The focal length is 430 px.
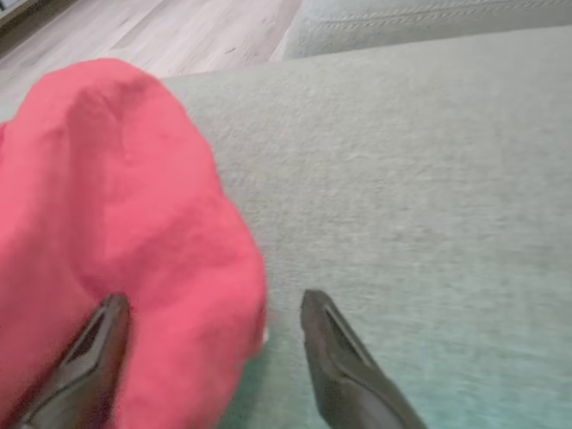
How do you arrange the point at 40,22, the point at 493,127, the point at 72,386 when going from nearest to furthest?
the point at 72,386
the point at 493,127
the point at 40,22

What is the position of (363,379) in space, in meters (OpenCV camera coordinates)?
(0.014, 0.031, 0.079)

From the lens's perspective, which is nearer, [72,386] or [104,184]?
[72,386]

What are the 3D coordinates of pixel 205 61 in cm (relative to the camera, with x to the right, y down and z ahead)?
(-24.4, -45.5, 130.6)

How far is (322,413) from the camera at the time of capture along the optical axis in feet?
0.28

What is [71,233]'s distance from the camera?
0.10 meters

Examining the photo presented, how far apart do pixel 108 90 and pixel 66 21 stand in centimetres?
241.3

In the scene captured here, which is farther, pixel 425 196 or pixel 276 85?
pixel 276 85

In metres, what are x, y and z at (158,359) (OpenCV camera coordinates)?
(-0.027, 0.031, 0.086)

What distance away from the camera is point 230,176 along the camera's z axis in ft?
0.61

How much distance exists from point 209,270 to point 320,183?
78 millimetres

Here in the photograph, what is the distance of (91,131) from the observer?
0.419 ft

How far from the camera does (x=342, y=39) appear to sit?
1.392 feet

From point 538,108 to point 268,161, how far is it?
0.342 ft

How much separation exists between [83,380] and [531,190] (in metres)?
0.14

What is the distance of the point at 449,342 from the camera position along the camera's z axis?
113 millimetres

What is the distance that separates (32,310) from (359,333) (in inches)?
3.29

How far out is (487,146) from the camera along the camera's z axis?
17.0 cm

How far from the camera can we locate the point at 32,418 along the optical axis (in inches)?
2.43

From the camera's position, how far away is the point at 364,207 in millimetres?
156

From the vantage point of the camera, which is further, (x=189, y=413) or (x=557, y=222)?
(x=557, y=222)

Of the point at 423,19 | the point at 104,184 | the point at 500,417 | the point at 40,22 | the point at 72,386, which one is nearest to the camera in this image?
the point at 72,386

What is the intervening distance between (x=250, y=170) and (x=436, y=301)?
9.5 centimetres
